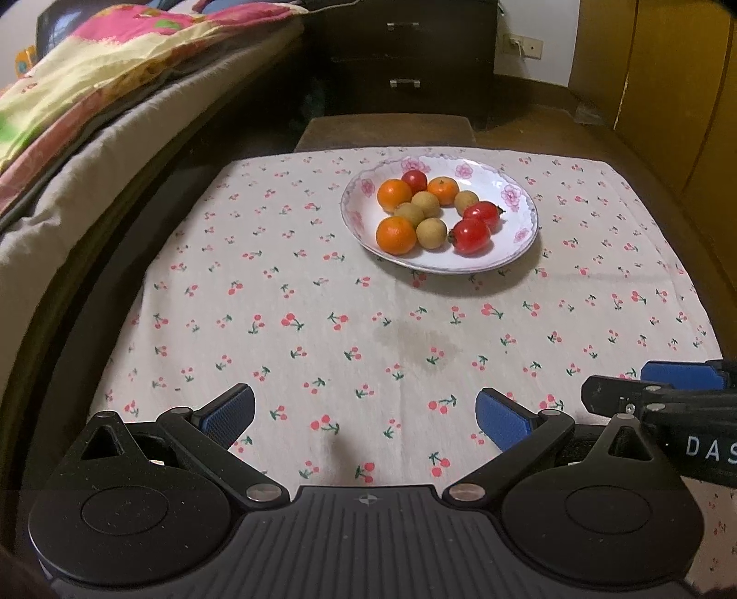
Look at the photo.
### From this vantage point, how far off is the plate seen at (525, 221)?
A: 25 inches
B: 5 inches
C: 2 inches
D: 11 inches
D

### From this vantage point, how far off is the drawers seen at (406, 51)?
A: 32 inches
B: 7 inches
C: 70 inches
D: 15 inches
A

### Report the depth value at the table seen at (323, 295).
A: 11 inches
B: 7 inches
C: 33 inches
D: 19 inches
A

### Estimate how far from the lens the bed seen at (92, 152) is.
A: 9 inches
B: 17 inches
A

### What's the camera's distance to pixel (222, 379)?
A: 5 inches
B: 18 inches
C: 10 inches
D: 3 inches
C

